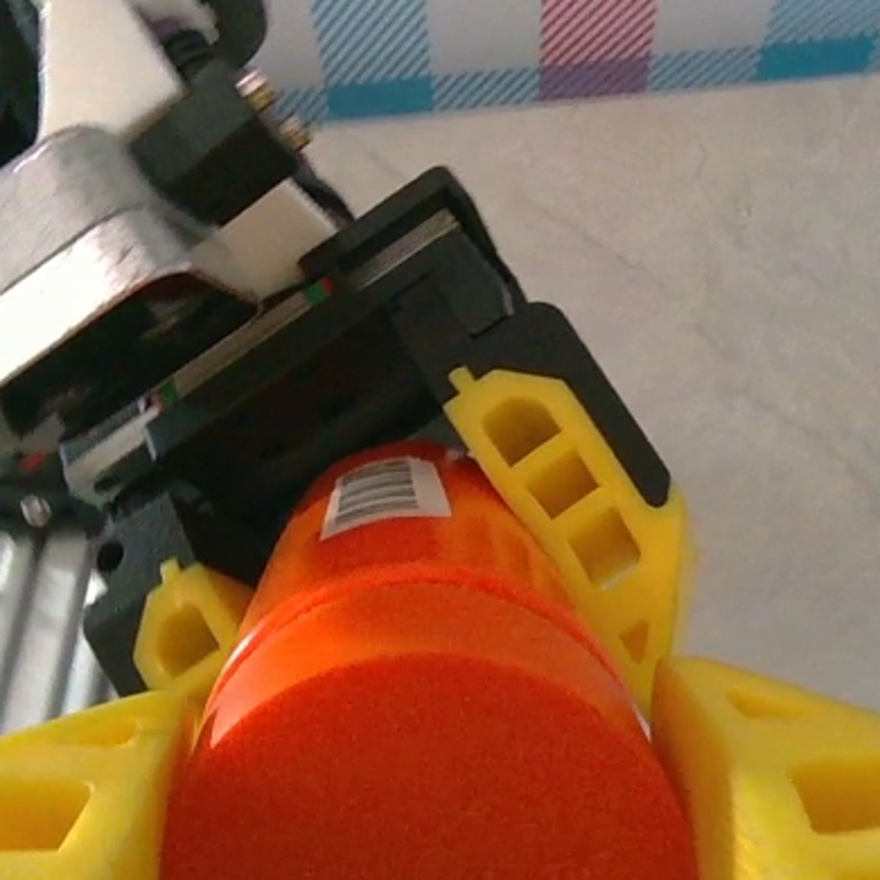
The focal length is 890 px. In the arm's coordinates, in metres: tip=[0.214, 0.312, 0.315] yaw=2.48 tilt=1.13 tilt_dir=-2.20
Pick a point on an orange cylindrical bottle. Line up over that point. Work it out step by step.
Orange cylindrical bottle: at (420, 754)
Spot straight below the gripper: (387, 725)
Gap right in the image ≈ 0.004 m
Gap up in the image ≈ -0.011 m
Image right, in the arm's axes = (cos(yaw), sin(yaw)) = (cos(2.48), sin(2.48)) = (-0.789, 0.614)
Image up, in the arm's axes = (-sin(yaw), cos(yaw)) = (-0.614, -0.789)
Move = gap right × image right + gap up × image up = 0.004 × (-0.789, 0.614) + (-0.011) × (-0.614, -0.789) = (0.004, 0.011) m
Target = tip + move = (0.214, 0.312) + (0.004, 0.011) = (0.218, 0.323) m
Length of the move = √(0.004² + 0.011²) = 0.012 m
Already lined up (within 0.02 m)? 0.012 < 0.02, so yes
